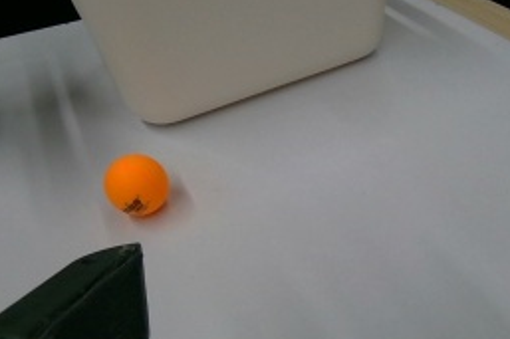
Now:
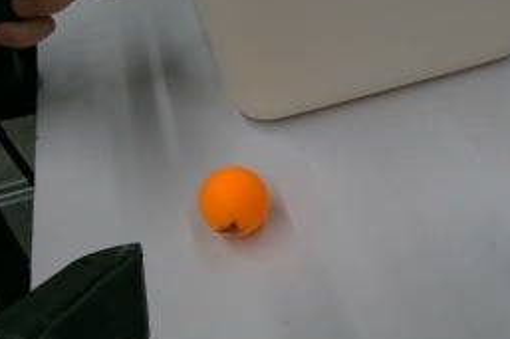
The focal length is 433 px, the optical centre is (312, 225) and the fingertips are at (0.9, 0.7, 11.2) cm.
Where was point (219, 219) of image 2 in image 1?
[123, 198]
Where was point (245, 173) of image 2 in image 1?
[145, 159]
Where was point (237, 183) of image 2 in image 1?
[138, 166]
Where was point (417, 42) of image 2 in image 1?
[286, 45]
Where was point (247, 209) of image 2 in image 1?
[148, 187]
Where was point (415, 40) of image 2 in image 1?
[284, 43]
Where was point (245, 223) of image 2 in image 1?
[147, 198]
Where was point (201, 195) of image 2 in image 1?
[106, 180]
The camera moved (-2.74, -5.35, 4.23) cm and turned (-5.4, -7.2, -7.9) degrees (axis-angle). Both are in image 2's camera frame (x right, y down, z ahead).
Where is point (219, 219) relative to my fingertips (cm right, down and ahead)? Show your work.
Same point in image 1: (123, 198)
Lens distortion: small
Without the rotation = (123, 198) rotated by (5.4, 7.2, 7.9) degrees = (191, 137)
Shift in y = 137 - 219 = -82 px
Pixels from centre = 137 - 225 = -88 px
Depth = (focal length × move down - pixels from centre × move ahead) / shift = (433 × (-5.35) - (-88) × 4.23) / (-82) = (-2316.55 - (-372.24)) / (-82) = -1944.31 / (-82) = 23.7 cm
Right of the camera = (x - centre x) × depth / focal length = (219 - 312) × 23.7 / 433 = -5.1 cm
Down from the camera = (y - centre y) × depth / focal length = (219 - 225) × 23.7 / 433 = -0.3 cm
Offset = (right, down, depth) - fingertips = (-5.1, -0.3, 23.7) - (0.9, 0.7, 11.2) = (-6.0, -1.0, 12.5) cm
If I closed now, would that point be between the fingertips? no
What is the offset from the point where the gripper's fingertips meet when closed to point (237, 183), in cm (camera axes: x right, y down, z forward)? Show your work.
Same point in image 1: (138, 166)
Lens distortion: small
Without the rotation = (138, 166) rotated by (5.4, 7.2, 7.9) degrees = (208, 108)
Shift in y = 108 - 183 = -75 px
Pixels from centre = 108 - 225 = -117 px
Depth = (focal length × move down - pixels from centre × move ahead) / shift = (433 × (-5.35) - (-117) × 4.23) / (-75) = (-2316.55 - (-494.91)) / (-75) = -1821.64 / (-75) = 24.3 cm
Right of the camera = (x - centre x) × depth / focal length = (237 - 312) × 24.3 / 433 = -4.2 cm
Down from the camera = (y - centre y) × depth / focal length = (183 - 225) × 24.3 / 433 = -2.4 cm
Offset = (right, down, depth) - fingertips = (-4.2, -2.4, 24.3) - (0.9, 0.7, 11.2) = (-5.1, -3.1, 13.1) cm
If I closed now, would that point be between the fingertips? no
